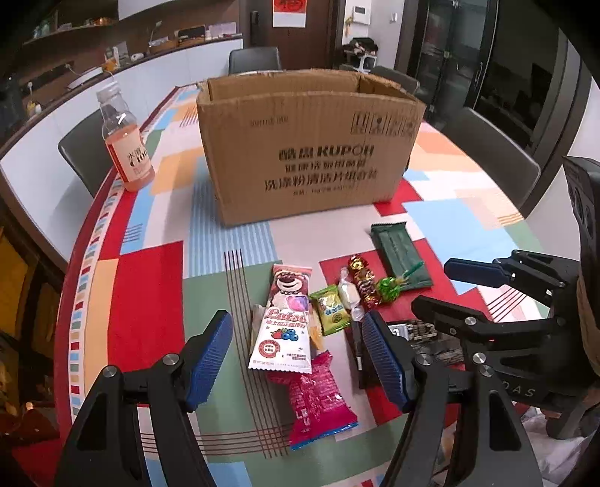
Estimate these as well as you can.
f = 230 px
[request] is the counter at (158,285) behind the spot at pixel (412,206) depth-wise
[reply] no
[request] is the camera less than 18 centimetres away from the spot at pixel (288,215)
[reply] no
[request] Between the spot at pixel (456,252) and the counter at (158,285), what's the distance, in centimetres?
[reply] 36.7 centimetres
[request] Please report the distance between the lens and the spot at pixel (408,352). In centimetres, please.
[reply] 7.8 centimetres
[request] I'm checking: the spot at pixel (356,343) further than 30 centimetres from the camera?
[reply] no
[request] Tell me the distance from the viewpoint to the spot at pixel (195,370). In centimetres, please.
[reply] 7.0 centimetres
